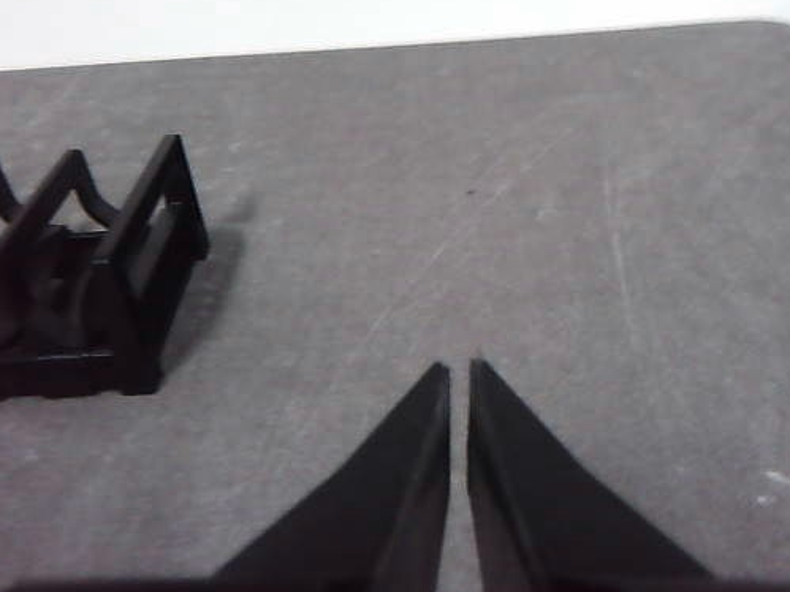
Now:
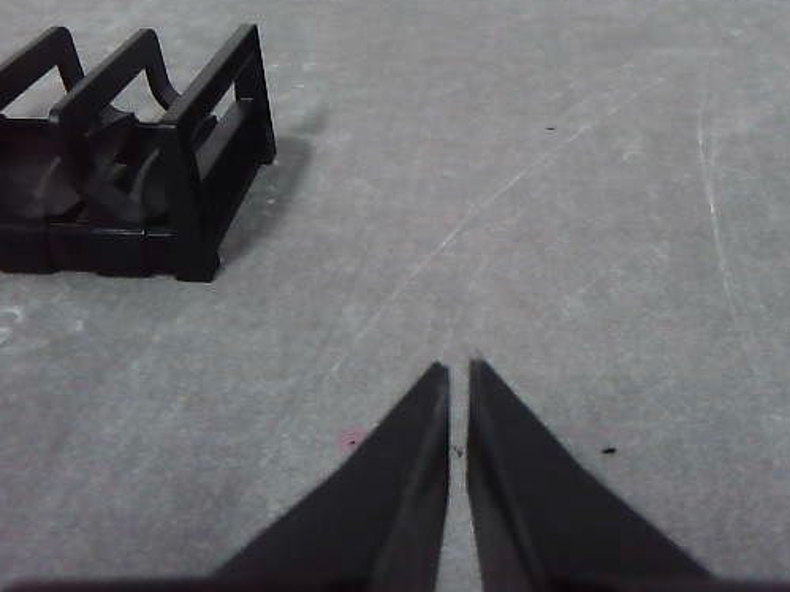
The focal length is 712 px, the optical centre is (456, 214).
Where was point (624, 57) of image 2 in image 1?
[536, 109]
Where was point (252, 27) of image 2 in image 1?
[175, 138]
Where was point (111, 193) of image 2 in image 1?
[50, 320]
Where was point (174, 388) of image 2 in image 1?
[130, 509]
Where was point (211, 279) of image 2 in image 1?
[155, 390]
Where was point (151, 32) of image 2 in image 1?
[77, 152]
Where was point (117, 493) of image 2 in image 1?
out of view
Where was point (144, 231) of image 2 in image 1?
[85, 353]
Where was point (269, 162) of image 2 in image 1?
[204, 257]
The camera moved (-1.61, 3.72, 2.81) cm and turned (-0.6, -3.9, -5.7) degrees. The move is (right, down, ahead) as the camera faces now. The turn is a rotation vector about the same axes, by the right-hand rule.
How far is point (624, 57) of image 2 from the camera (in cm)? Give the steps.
Match in image 1: (536, 109)
Lens distortion: small
Without the rotation = (536, 109) rotated by (0.6, 3.9, 5.7) degrees = (596, 111)
Parallax in y = 111 - 57 = 54 px
Pixels from centre = 111 - 214 = -103 px
Depth = (focal length · move down - pixels from centre · move ahead) / parallax = (712 · 3.72 - (-103) · 2.81) / 54 = (2648.64 - (-289.43)) / 54 = 2938.07 / 54 = 54.4 cm
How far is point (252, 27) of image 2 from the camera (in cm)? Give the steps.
Match in image 1: (175, 138)
Lens distortion: small
Without the rotation = (175, 138) rotated by (0.6, 3.9, 5.7) degrees = (238, 108)
Parallax in y = 108 - 27 = 81 px
Pixels from centre = 108 - 214 = -106 px
Depth = (focal length · move down - pixels from centre · move ahead) / parallax = (712 · 3.72 - (-106) · 2.81) / 81 = (2648.64 - (-297.86)) / 81 = 2946.5 / 81 = 36.4 cm
